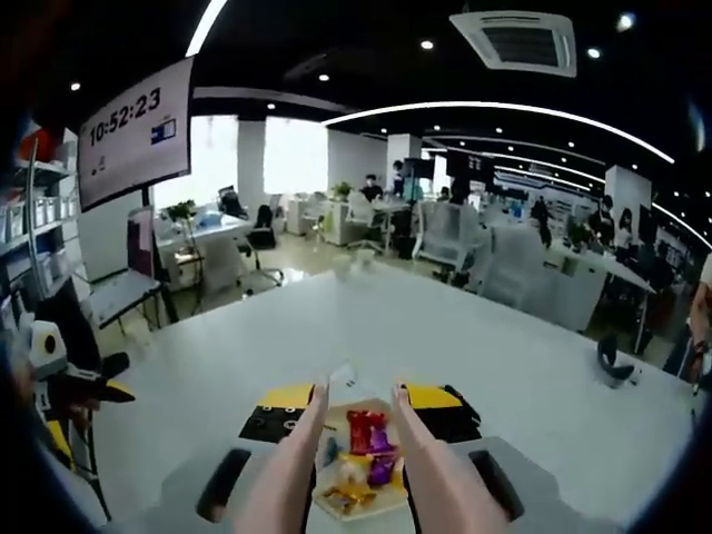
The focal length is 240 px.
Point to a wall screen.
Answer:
(136, 131)

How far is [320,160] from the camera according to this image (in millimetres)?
5116

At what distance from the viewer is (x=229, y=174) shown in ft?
12.470

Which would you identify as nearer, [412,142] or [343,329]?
[343,329]

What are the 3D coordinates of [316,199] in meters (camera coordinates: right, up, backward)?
(-0.817, 1.440, -4.214)

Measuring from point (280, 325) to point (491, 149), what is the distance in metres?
6.744

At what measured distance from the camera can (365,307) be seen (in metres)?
0.715

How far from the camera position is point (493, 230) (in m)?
1.584

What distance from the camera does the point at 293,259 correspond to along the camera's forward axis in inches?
132.84

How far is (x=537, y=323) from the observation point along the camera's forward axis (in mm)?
618

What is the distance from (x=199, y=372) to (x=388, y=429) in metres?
0.411

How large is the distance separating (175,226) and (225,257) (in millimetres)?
705

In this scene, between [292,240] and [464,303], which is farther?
[292,240]

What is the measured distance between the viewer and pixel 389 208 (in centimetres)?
351.4

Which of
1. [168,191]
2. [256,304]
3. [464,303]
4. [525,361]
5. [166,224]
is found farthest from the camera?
[168,191]

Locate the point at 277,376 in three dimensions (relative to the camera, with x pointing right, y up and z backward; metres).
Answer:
(-0.170, -0.207, -0.435)

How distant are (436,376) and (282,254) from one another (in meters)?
3.486

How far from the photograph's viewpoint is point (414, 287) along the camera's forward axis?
0.860 meters
